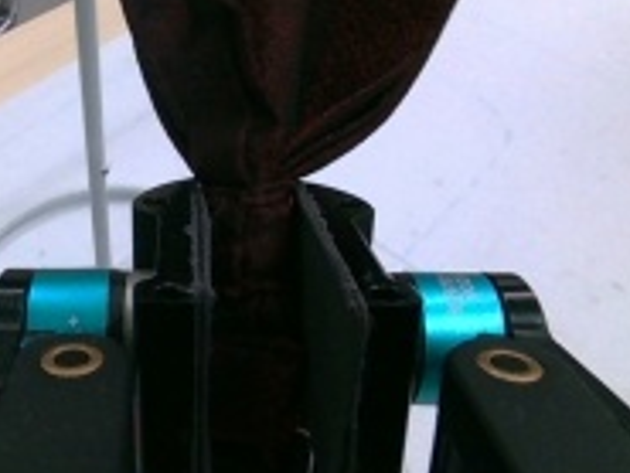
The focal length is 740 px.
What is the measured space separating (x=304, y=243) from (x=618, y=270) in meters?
0.29

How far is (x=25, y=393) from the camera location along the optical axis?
2.45 inches

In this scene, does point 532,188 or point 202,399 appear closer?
point 202,399

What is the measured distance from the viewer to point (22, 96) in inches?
14.24

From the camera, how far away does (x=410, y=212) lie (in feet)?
1.17

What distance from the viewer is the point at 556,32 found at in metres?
0.48

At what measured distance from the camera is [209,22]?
8.3 centimetres

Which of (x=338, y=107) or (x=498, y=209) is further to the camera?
(x=498, y=209)

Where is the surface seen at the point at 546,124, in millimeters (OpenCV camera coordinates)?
(119, -60, 419)

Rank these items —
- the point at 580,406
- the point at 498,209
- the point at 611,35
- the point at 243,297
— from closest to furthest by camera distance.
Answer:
1. the point at 580,406
2. the point at 243,297
3. the point at 498,209
4. the point at 611,35

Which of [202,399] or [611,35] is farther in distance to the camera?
[611,35]

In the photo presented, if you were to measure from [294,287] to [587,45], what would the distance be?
0.43 metres

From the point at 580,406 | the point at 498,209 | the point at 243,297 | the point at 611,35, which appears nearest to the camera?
the point at 580,406

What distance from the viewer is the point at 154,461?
0.264 ft

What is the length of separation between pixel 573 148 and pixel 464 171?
0.216ft

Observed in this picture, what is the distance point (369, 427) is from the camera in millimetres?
81

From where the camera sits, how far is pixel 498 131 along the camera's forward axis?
40.9 centimetres

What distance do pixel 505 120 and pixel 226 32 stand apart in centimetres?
35.3

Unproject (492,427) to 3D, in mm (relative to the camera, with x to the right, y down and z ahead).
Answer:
(15, 16, 67)

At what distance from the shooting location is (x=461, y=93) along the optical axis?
42.5cm

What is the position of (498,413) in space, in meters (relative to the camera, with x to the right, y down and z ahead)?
(0.015, 0.015, 0.069)

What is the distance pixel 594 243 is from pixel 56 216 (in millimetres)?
244

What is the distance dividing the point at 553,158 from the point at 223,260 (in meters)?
0.34
